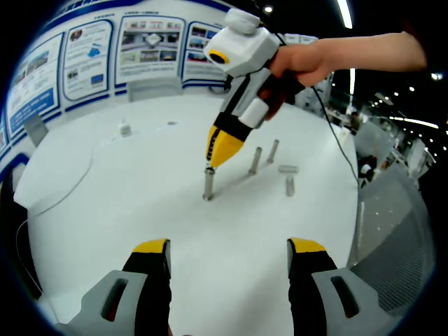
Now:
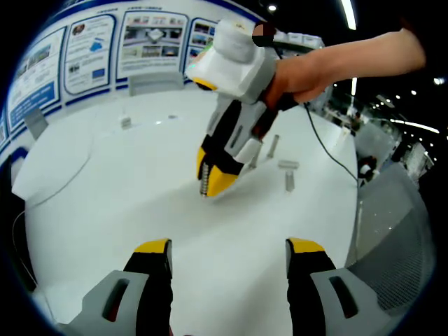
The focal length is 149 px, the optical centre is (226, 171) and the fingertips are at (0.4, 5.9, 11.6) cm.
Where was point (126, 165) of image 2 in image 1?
[127, 173]
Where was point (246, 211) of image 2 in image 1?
[247, 214]
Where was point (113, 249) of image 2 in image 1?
[114, 254]
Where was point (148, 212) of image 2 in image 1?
[149, 216]
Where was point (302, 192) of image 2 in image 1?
[302, 195]
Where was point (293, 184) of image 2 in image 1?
[293, 188]
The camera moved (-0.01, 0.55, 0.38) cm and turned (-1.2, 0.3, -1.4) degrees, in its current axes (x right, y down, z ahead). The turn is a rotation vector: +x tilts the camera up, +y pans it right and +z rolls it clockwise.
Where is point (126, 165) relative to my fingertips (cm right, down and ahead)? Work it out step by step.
Same point in image 1: (127, 173)
Lens distortion: too large to triangulate
Depth ≈ 24.2 cm
Right of the camera ≈ -19.5 cm
Down from the camera ≈ -1.2 cm
From the fingertips = (right, down, depth) − fingertips = (-19.5, -1.2, 24.2) − (0.4, 5.9, 11.6) = (-19.9, -7.1, 12.6) cm
Between the fingers? no
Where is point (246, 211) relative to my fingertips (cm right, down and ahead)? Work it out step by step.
Same point in image 1: (247, 214)
Lens distortion: small
With the camera's turn undone = (247, 214) rotated by (1.2, -0.3, 1.4) degrees = (245, 211)
Shift in x = 245 − 246 = -1 px, too small to triangulate
Depth ≈ 21.4 cm
Right of the camera = (x − centre x) × depth ÷ focal length = (246 − 226) × 21.4 ÷ 149 = 2.9 cm
Down from the camera = (y − centre y) × depth ÷ focal length = (211 − 171) × 21.4 ÷ 149 = 5.7 cm
From the fingertips = (right, down, depth) − fingertips = (2.9, 5.7, 21.4) − (0.4, 5.9, 11.6) = (2.5, -0.2, 9.8) cm
Between the fingers? no
